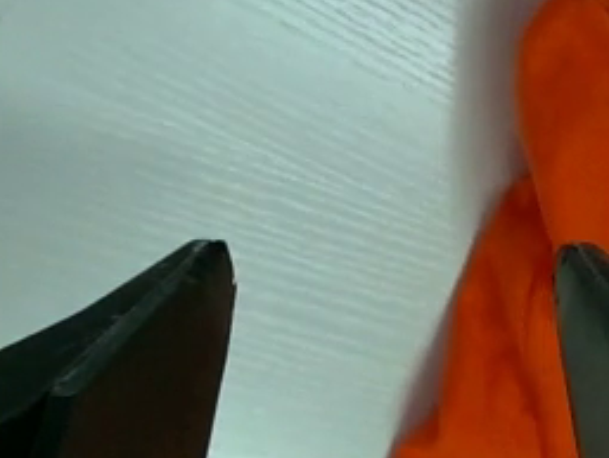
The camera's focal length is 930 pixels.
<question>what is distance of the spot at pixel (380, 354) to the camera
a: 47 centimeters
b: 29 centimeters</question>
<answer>b: 29 centimeters</answer>
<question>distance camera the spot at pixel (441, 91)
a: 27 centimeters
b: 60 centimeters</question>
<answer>a: 27 centimeters</answer>
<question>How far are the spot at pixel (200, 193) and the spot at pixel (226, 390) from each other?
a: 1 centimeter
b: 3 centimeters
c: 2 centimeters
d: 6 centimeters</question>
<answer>d: 6 centimeters</answer>
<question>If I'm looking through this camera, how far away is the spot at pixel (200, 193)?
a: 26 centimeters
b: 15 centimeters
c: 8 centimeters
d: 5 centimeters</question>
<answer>a: 26 centimeters</answer>
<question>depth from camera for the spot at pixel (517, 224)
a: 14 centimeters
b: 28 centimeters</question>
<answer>b: 28 centimeters</answer>
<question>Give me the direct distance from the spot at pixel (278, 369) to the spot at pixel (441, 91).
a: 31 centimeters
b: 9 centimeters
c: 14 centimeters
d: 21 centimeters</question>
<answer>b: 9 centimeters</answer>
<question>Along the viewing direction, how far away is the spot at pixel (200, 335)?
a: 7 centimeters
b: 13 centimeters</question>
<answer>b: 13 centimeters</answer>
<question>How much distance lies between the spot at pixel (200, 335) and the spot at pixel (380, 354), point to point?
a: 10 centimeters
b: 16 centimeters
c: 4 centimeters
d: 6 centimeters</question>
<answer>b: 16 centimeters</answer>
